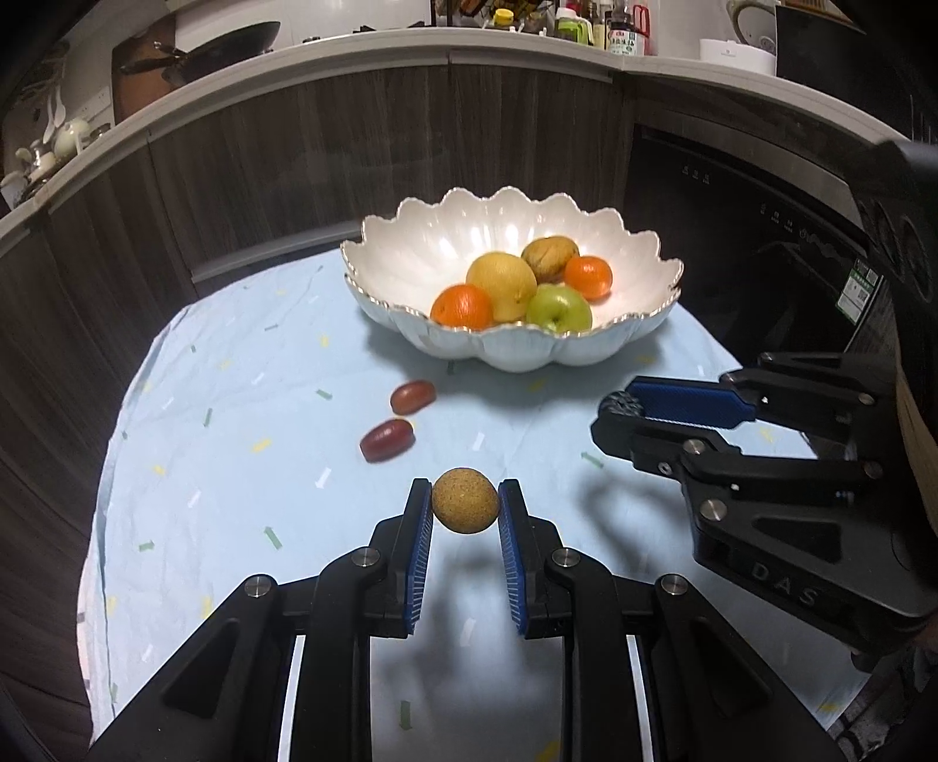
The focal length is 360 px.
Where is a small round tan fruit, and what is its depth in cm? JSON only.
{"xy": [464, 509], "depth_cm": 10.6}
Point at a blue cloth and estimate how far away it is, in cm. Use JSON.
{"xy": [234, 422], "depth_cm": 22.7}
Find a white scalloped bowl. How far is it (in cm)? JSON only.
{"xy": [633, 264], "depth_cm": 30.4}
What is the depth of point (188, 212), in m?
0.480
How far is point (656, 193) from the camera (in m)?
0.586
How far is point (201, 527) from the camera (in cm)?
16.9
